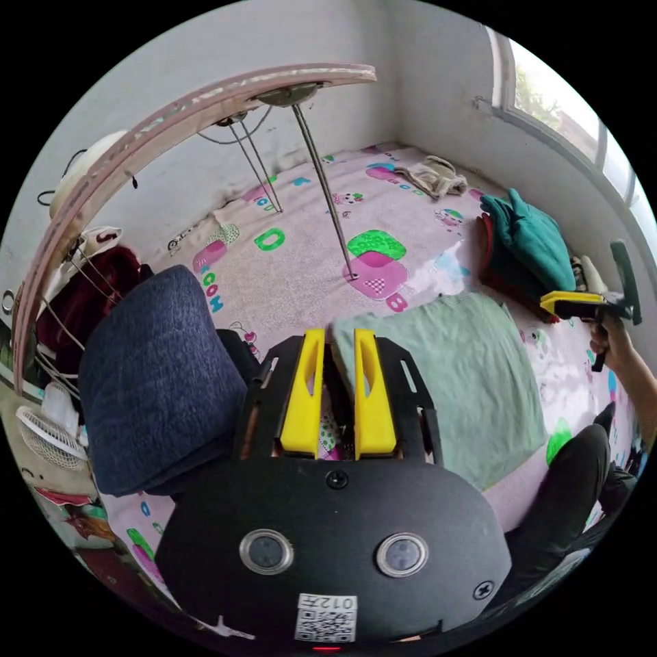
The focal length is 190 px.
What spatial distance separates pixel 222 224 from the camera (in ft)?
2.516

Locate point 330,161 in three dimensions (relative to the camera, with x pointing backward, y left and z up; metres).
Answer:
(-0.933, 0.006, 1.077)

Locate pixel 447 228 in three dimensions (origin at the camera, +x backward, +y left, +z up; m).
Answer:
(-0.597, -0.448, 0.399)

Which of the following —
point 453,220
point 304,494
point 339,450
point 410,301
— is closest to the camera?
point 304,494

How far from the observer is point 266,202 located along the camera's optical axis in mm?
799

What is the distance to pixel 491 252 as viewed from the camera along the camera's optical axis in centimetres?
40.7

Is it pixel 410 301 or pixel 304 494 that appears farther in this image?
pixel 410 301

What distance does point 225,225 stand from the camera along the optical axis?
76.0 cm

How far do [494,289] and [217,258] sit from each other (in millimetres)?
998

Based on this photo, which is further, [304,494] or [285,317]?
[285,317]

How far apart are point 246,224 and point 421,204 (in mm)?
774

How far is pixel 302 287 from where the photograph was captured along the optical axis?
55.2 centimetres

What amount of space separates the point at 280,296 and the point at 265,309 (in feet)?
0.190

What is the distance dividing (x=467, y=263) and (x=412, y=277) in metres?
0.229

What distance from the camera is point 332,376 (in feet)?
1.311

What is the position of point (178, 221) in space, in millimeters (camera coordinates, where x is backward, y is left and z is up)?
(-764, 847, 620)

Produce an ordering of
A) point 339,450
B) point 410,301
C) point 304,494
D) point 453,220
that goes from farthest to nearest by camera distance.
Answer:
point 453,220, point 410,301, point 339,450, point 304,494

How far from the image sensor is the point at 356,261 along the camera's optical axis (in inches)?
22.38

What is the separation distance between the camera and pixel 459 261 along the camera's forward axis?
0.530 m

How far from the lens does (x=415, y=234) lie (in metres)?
0.596

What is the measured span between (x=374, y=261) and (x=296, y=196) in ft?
1.863

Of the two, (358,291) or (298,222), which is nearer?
(358,291)

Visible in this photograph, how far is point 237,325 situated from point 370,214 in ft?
2.055
